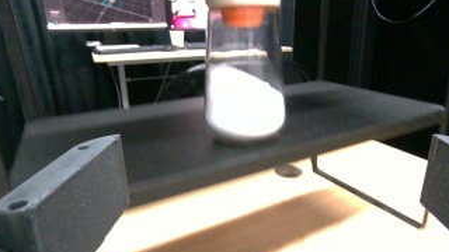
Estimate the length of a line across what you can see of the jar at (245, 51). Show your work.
Real span ≈ 5.5 cm
Edges: (206, 52), (279, 51)
Span in the image = sqrt((279 - 206)^2 + (52 - 51)^2) = 73 px
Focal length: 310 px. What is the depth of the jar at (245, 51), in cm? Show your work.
Distance = focal length * real span / span in the image = 310 * 5.5 / 73 = 23.4 cm
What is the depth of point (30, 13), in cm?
162.4
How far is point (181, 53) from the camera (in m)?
1.48
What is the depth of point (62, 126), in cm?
26.6
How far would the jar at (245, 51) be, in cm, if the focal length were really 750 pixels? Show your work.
Distance = focal length * real span / span in the image = 750 * 5.5 / 73 = 56.5 cm
